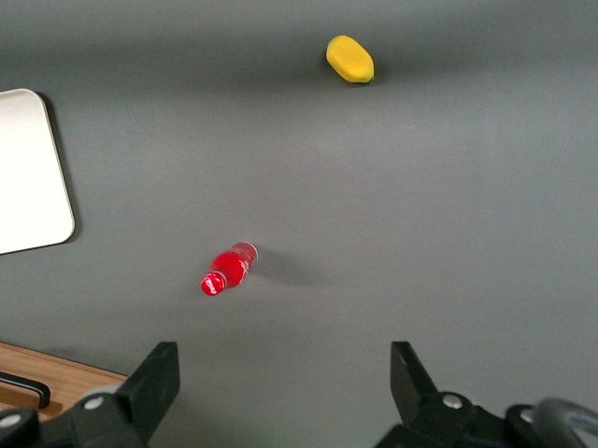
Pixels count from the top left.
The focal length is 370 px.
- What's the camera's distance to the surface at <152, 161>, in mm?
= 609
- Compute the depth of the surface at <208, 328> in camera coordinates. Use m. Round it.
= 0.65
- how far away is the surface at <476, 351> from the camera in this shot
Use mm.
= 644
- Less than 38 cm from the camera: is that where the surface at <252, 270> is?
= no
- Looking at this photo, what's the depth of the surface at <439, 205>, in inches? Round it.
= 24
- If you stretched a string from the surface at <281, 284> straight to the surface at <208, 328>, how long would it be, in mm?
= 153
